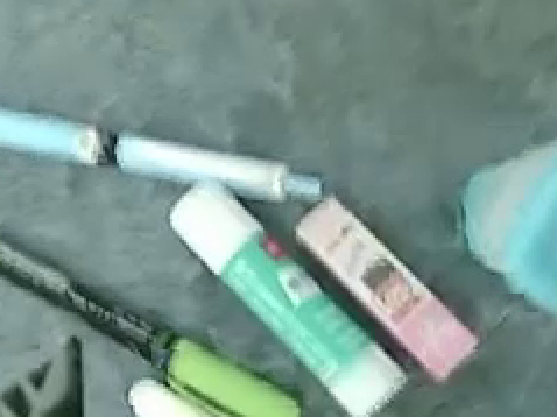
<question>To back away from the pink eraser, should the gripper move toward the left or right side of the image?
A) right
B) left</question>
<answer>B</answer>
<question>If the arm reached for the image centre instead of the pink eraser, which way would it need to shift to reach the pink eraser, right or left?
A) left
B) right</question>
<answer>B</answer>
